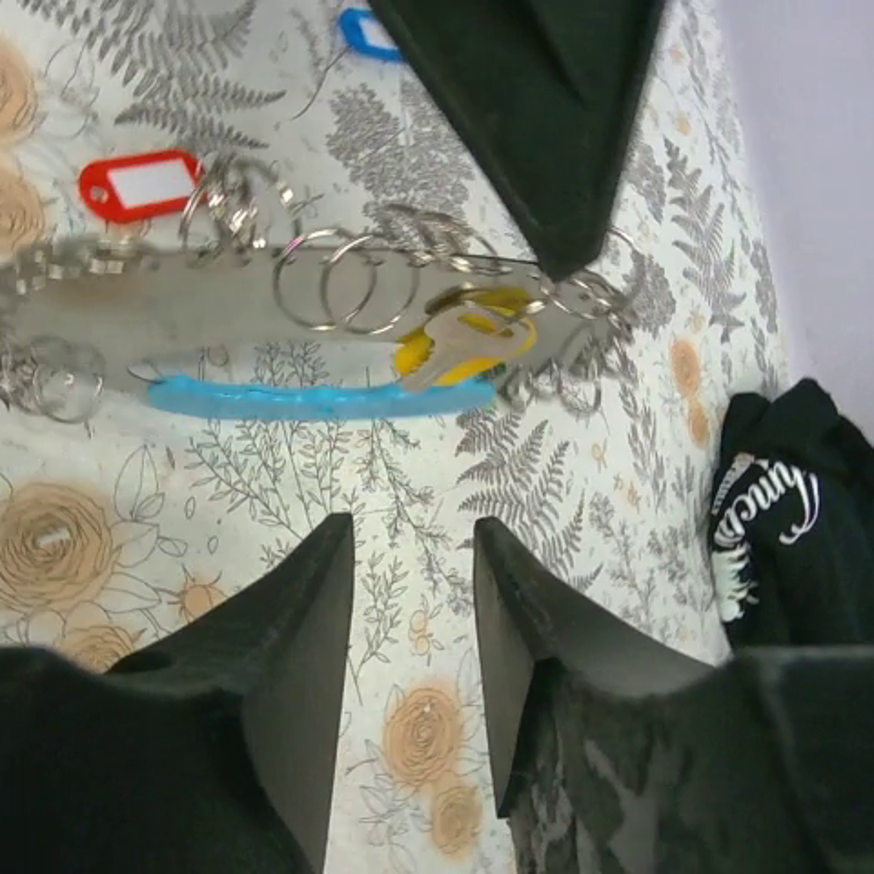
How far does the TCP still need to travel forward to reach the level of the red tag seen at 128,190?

That'd be 5.6 in.

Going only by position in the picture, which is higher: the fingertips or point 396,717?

The fingertips are higher in the picture.

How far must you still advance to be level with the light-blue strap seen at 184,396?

3.6 in or so.

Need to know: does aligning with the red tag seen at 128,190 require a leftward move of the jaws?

yep

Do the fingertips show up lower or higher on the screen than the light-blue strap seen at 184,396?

The fingertips are lower in the camera image.

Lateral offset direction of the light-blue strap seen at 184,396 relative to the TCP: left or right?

Left.

